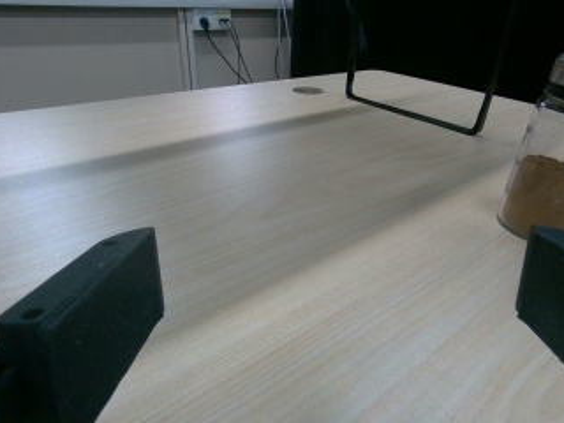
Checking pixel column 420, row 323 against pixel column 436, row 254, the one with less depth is pixel column 420, row 323.
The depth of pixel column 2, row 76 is 1.342 m.
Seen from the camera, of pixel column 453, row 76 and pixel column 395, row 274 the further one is pixel column 453, row 76.
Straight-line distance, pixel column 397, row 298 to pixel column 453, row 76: 1.111 m.
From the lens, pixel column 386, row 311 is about 0.181 m away.
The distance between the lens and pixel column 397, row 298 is 0.189 m.
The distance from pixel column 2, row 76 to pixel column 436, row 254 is 1.591 m.
